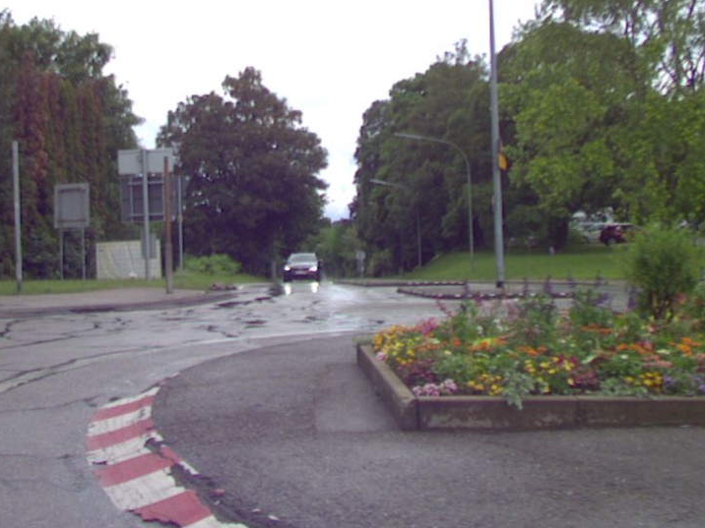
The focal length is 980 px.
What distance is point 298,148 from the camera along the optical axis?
79.8 m

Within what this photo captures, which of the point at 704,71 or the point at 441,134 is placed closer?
the point at 704,71

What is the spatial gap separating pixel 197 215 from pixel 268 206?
5563 millimetres

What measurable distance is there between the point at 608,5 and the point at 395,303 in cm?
3304

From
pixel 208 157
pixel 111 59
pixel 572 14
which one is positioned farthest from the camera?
pixel 208 157

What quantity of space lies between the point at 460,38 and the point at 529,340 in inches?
2958

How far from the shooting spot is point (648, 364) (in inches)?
269

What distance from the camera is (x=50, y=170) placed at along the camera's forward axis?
38.1 meters

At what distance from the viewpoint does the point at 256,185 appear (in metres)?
75.9

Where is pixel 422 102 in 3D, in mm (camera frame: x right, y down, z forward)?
(5508, -12809, 81097)

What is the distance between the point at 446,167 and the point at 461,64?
9.25m

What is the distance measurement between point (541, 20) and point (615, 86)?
465 centimetres

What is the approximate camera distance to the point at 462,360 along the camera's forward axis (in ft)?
22.2

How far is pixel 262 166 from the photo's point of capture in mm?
75423

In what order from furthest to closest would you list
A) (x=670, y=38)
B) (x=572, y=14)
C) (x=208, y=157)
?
(x=208, y=157), (x=572, y=14), (x=670, y=38)

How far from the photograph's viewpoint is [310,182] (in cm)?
7985

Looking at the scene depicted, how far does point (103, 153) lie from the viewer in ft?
151

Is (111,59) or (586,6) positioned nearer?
(586,6)

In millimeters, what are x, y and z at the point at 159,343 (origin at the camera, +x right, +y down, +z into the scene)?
(-2619, 1047, 13052)

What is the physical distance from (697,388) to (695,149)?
40807 mm

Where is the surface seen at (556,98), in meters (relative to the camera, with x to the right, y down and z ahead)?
(8.55, -6.91, 43.37)

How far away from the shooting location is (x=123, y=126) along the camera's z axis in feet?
166

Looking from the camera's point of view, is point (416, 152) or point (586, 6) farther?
point (416, 152)
